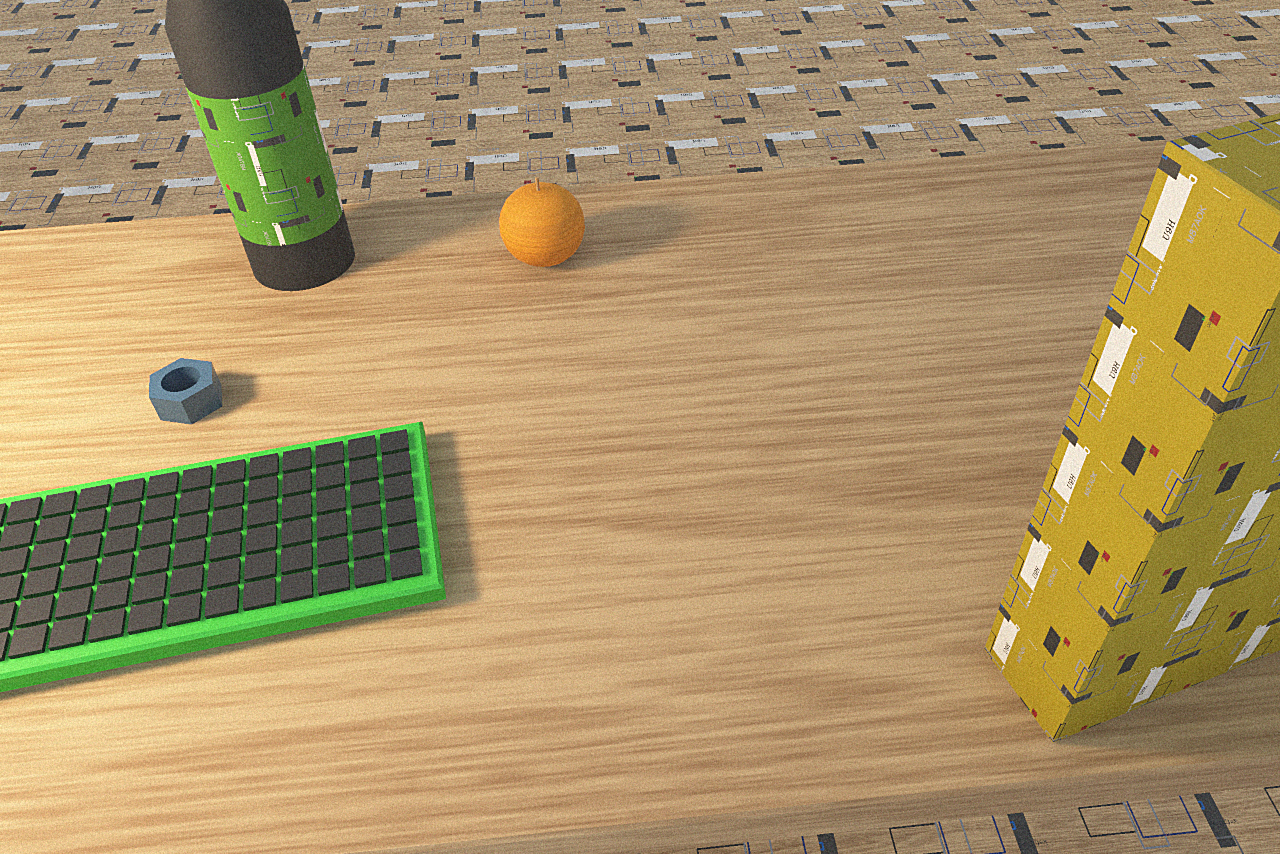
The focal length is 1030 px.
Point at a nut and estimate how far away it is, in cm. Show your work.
Position in the image: (185, 391)
Edges: (154, 406), (216, 375)
Size in pixels = sqrt((216 - 154)**2 + (406 - 375)**2) = 69 px
True size ~ 4.1 cm
Distance from the camera = focal length * true size / size in pixels = 1030 * 4.1 / 69 = 61.2 cm
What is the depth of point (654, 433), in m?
0.635
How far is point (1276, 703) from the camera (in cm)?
49.1
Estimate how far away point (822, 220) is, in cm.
79.5
